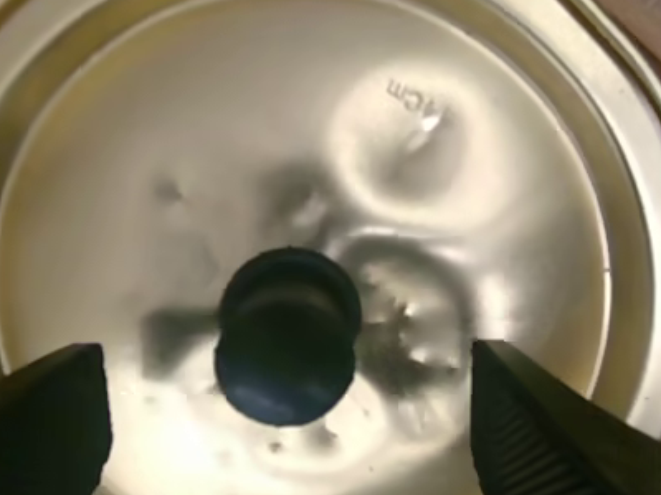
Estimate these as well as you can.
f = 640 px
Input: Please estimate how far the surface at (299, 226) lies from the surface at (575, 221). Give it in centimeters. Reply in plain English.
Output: The 3D distance between the surface at (299, 226) and the surface at (575, 221) comes to 5.7 centimeters.
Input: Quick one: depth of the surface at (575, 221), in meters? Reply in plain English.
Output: The surface at (575, 221) has a depth from the camera of 0.131 meters.
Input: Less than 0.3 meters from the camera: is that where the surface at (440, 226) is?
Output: Yes.
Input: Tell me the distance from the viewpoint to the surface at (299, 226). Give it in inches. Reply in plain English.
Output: The camera is separated from the surface at (299, 226) by 5.1 inches.
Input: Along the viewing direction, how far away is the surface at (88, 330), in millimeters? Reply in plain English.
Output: Seen from the camera, the surface at (88, 330) lies at a depth of 139 millimeters.
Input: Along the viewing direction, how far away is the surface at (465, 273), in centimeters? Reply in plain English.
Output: The surface at (465, 273) appears at a camera distance of 13.2 centimeters.
